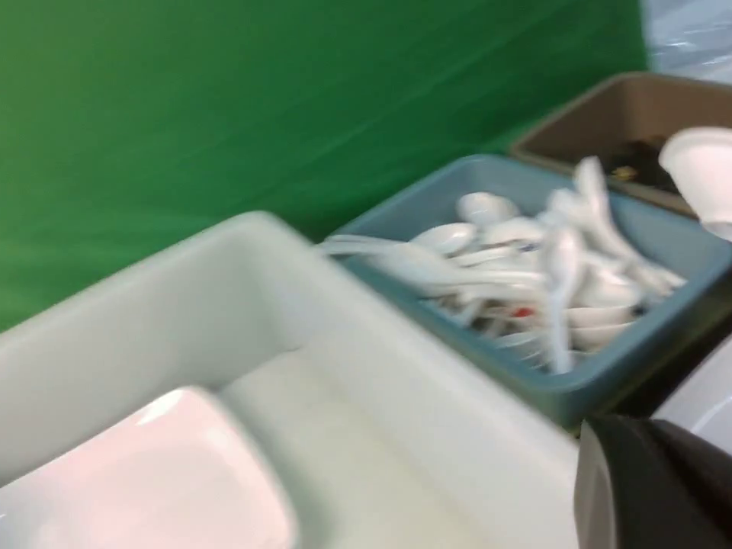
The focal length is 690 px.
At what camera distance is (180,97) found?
0.588 metres

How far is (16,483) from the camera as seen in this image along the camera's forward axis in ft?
1.939

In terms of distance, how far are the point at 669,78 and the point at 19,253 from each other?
724 millimetres

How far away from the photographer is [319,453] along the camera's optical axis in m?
0.583

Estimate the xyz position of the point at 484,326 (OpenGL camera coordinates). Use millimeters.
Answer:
(104, -46, -600)

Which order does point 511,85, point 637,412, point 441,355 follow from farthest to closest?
point 511,85 → point 637,412 → point 441,355

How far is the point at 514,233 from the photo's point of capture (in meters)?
0.658

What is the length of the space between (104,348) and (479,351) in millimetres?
326

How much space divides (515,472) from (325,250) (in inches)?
12.11

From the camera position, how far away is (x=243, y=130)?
629mm

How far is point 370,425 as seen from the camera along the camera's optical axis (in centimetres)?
59.4

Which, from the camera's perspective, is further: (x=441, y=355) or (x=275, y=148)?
(x=275, y=148)

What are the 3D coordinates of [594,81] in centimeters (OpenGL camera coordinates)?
(27.3, 23.1, -82.6)

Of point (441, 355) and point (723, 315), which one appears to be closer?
point (441, 355)

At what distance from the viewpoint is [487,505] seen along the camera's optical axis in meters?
0.497

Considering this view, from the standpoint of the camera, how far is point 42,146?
1.812 feet

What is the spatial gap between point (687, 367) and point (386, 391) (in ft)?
0.809

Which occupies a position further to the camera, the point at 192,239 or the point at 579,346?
the point at 192,239

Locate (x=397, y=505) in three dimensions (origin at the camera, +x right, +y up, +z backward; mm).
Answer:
(24, -176, -525)

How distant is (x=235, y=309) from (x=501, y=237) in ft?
0.865

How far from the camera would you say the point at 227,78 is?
0.601 metres

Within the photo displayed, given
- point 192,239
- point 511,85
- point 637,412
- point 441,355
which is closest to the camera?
point 441,355

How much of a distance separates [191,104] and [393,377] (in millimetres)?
291
